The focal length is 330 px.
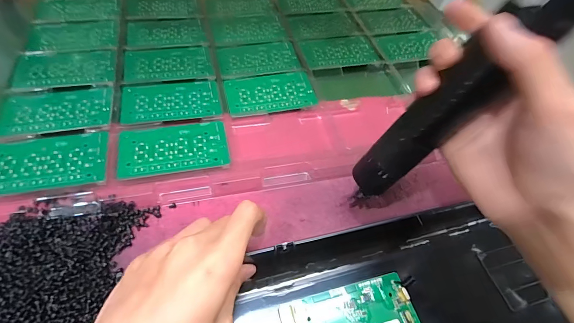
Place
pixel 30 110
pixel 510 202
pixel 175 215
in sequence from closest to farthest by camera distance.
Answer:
1. pixel 510 202
2. pixel 175 215
3. pixel 30 110

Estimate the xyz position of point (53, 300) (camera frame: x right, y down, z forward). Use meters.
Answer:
(-0.171, 0.101, 0.242)

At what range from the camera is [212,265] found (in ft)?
0.66

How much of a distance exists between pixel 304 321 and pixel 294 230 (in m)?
0.08

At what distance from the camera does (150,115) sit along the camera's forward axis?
355 millimetres

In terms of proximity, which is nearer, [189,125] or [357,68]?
[189,125]

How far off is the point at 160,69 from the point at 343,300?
328mm

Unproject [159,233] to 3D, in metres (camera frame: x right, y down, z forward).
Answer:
(-0.114, 0.064, 0.296)

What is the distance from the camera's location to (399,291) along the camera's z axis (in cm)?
28.4

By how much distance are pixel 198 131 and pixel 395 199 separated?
0.719 ft

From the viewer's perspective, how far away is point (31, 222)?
27.8 cm

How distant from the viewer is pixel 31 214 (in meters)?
0.28

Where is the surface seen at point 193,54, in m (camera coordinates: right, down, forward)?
(-0.124, -0.141, 0.428)

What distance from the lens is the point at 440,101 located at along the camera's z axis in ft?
0.74

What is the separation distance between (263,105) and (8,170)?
255mm

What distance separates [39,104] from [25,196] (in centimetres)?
11.3

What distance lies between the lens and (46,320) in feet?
0.77

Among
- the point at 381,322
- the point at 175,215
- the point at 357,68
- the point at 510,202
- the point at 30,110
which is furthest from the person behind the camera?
the point at 357,68

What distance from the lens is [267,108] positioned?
38.8 centimetres

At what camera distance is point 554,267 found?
20.1cm

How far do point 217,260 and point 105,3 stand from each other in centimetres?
44.7

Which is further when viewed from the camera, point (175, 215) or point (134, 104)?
point (134, 104)

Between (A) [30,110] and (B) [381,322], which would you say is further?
(A) [30,110]
